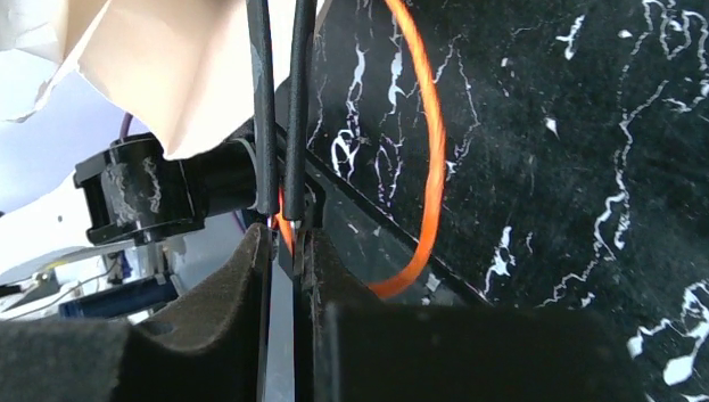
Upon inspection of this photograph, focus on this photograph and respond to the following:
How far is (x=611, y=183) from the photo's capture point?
0.629 ft

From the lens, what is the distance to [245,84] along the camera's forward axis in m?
0.227

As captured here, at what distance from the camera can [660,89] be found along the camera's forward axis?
17.1cm

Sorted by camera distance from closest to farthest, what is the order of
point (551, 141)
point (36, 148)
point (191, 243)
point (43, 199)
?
1. point (551, 141)
2. point (43, 199)
3. point (36, 148)
4. point (191, 243)

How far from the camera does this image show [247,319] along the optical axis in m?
0.088

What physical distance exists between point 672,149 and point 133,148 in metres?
0.323

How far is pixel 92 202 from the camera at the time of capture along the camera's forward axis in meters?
0.364

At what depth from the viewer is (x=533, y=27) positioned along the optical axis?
0.662 feet

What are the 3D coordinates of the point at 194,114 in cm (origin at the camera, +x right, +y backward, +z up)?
(-8.1, -24.0, 4.3)

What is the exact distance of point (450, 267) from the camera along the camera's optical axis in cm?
27.4

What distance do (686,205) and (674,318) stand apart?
0.042 meters

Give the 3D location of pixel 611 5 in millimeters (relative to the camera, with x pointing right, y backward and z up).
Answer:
(89, -176, 69)

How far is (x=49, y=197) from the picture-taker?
0.390 m

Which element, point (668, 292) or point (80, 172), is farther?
point (80, 172)

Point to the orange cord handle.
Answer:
(431, 130)

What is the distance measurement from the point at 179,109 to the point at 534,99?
0.550 ft

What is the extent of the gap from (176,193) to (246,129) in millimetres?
100

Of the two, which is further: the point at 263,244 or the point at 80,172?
the point at 80,172
